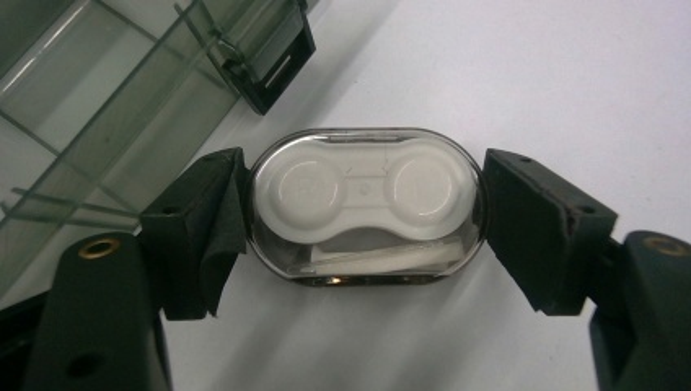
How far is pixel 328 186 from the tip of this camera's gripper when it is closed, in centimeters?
2.7

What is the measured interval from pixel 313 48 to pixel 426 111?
40 millimetres

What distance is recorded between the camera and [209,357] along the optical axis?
0.099 metres

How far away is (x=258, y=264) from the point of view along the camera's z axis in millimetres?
103

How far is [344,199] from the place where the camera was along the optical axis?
8.3 centimetres

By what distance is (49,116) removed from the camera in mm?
107

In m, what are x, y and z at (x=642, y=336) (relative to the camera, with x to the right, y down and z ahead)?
(0.042, 0.020, 0.049)

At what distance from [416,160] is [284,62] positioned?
0.148ft

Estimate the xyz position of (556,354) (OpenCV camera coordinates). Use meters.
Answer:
(0.061, 0.046, 0.101)

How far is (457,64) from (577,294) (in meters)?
0.079

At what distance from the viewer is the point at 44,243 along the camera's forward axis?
0.236ft

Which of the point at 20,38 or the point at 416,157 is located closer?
the point at 416,157

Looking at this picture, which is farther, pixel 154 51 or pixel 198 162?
pixel 198 162

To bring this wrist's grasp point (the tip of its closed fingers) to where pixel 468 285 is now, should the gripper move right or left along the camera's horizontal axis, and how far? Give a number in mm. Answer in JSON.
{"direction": "right", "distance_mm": 31}

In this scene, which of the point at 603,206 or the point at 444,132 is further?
the point at 444,132

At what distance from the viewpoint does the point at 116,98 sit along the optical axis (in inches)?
2.60

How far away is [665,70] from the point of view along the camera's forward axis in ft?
0.382

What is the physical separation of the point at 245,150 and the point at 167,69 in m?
0.039

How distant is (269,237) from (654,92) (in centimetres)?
13.1

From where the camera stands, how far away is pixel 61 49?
11.1 centimetres

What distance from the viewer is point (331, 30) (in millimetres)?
115

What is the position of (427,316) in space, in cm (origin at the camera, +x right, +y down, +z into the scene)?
(2.4, 3.5, 10.2)

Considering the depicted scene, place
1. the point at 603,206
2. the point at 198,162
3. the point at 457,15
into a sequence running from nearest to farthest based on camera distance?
the point at 603,206, the point at 198,162, the point at 457,15

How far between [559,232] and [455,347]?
0.052 meters

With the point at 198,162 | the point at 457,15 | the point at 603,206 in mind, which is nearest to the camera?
the point at 603,206

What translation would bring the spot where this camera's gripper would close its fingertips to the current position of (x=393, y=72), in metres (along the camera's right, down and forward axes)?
(0.011, -0.035, 0.006)

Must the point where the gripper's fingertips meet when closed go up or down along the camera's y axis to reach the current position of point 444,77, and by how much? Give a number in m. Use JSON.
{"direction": "up", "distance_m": 0.034}
